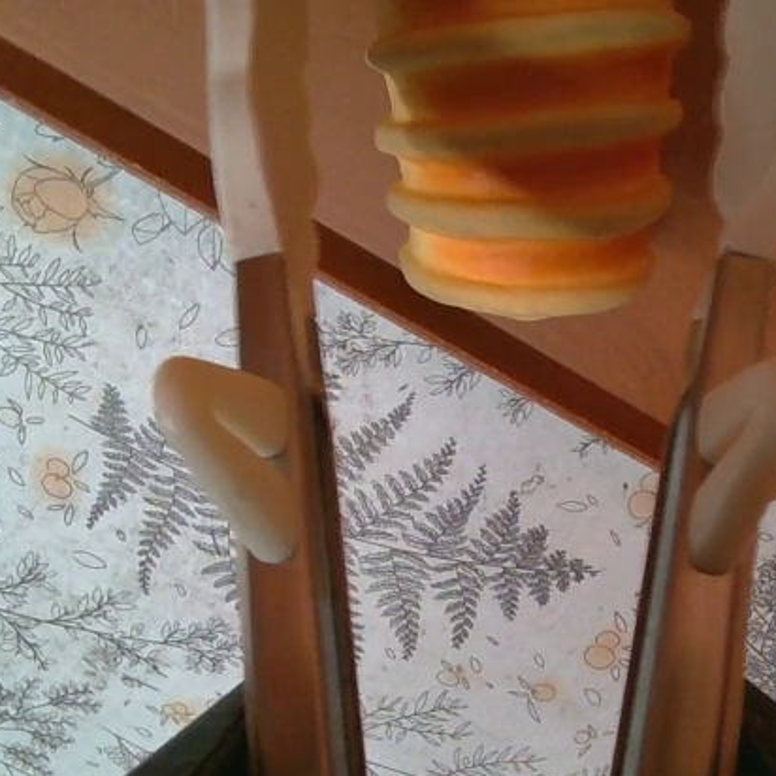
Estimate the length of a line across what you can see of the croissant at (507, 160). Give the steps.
Actual size ≈ 5.2 cm
Endpoints: (398, 160), (660, 160)
Apparent size = 660 - 398 = 262 px
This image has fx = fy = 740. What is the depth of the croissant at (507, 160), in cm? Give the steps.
Distance from the camera = focal length × actual size / apparent size = 740 × 5.2 / 262 = 14.7 cm
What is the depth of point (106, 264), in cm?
19.1
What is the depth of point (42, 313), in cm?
19.6
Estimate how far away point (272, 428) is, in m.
0.078
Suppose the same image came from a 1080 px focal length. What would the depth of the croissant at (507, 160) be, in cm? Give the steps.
Distance from the camera = focal length × actual size / apparent size = 1080 × 5.2 / 262 = 21.4 cm
